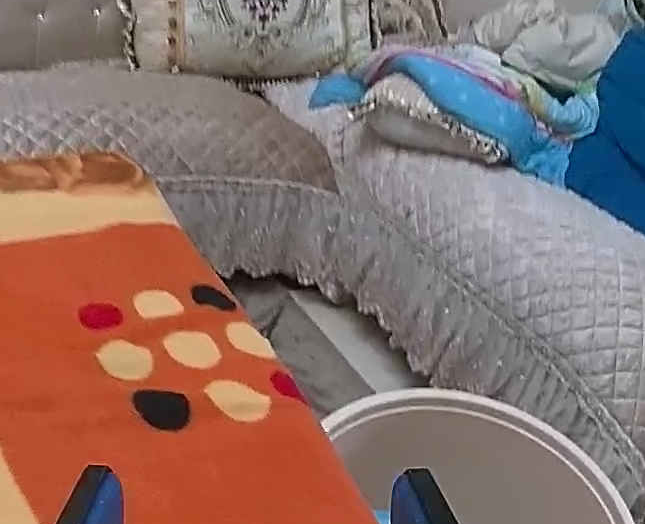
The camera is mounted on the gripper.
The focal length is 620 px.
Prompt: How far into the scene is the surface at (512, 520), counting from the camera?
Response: 47.7 cm.

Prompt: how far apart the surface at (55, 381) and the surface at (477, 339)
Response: I'd say 74.3 cm.

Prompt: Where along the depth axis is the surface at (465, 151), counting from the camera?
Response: Around 110.7 cm.

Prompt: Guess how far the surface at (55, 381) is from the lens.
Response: The surface at (55, 381) sits about 30.7 cm away.

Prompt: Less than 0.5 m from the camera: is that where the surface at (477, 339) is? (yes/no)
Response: No.

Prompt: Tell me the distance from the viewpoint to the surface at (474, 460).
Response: It's 48.0 cm away.

